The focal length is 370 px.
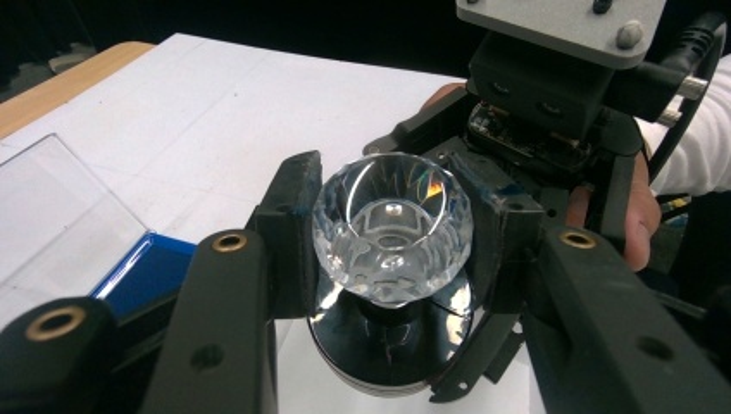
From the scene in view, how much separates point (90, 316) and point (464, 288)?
8.2 cm

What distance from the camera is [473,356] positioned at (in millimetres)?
118

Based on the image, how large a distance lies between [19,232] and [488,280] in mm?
253

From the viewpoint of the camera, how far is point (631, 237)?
0.469 ft

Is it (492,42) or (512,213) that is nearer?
(512,213)

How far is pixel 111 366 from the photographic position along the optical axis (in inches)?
2.48

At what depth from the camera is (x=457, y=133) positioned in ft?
0.576

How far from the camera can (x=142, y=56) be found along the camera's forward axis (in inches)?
19.30

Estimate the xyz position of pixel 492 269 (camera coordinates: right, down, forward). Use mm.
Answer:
(30, 15, 88)

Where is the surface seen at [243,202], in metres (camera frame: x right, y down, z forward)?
(-0.100, -0.003, 0.311)

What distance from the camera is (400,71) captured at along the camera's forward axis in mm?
479

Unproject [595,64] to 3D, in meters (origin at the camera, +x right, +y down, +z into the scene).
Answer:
(0.077, -0.047, 0.123)

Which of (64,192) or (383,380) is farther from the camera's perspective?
(64,192)

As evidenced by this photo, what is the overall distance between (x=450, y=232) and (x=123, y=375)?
74 mm

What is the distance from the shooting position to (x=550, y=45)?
0.119 meters

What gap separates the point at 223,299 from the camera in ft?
0.204

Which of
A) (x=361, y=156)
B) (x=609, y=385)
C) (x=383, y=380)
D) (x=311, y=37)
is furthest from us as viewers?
(x=311, y=37)

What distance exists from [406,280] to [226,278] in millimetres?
41

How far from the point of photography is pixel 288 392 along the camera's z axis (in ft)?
0.682

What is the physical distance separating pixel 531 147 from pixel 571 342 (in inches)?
3.79

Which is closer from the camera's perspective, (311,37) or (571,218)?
(571,218)

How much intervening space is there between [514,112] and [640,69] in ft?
0.141

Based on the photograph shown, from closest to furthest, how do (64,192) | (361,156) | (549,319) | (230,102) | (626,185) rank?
1. (549,319)
2. (626,185)
3. (64,192)
4. (361,156)
5. (230,102)
